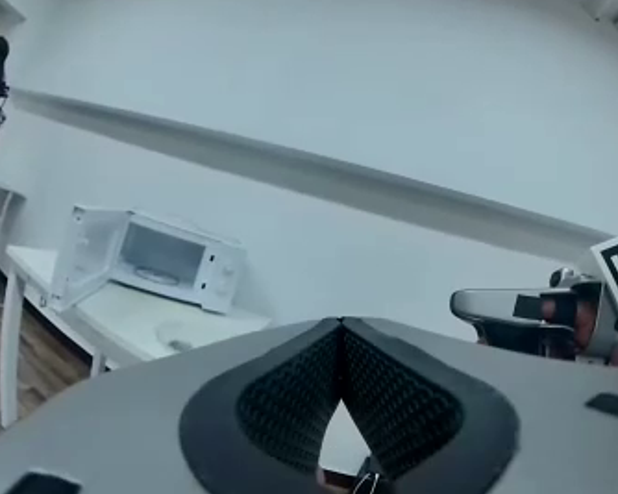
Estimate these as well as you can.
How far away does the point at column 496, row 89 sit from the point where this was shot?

102.1 centimeters.

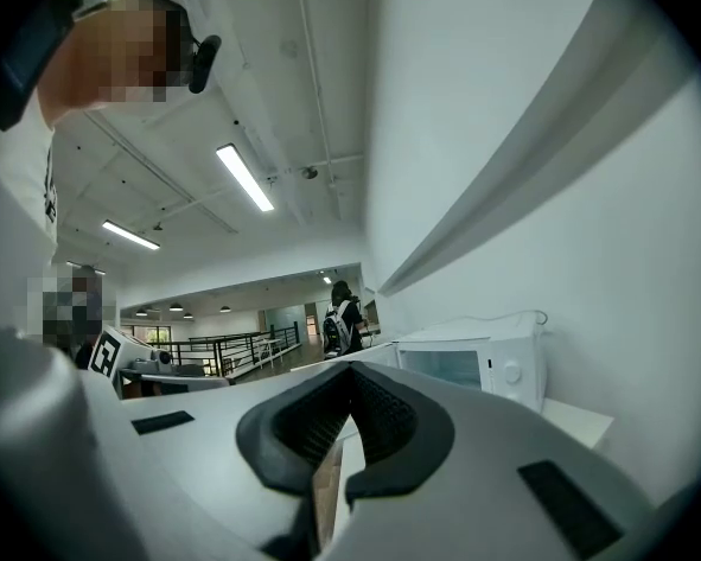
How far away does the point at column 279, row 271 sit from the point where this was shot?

364.5 centimeters.

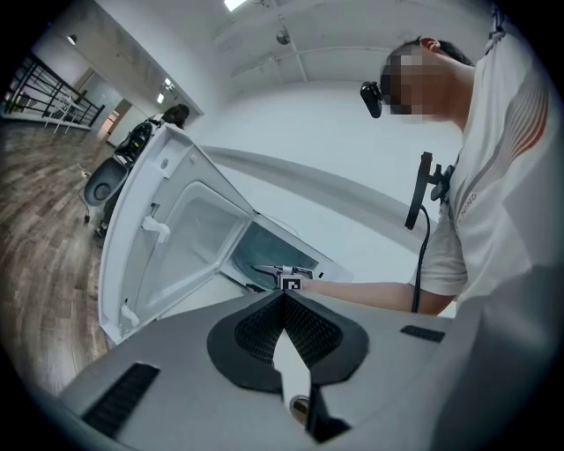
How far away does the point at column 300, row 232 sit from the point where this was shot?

90.8 centimeters.

